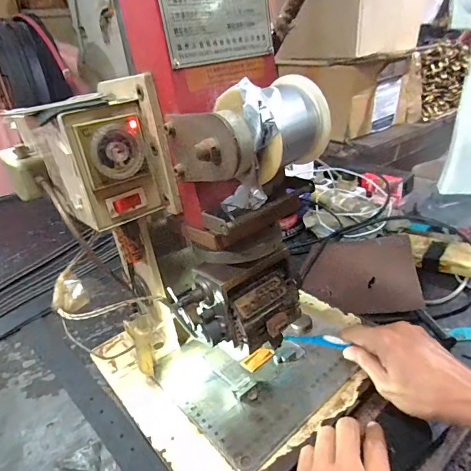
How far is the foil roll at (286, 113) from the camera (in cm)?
25.8
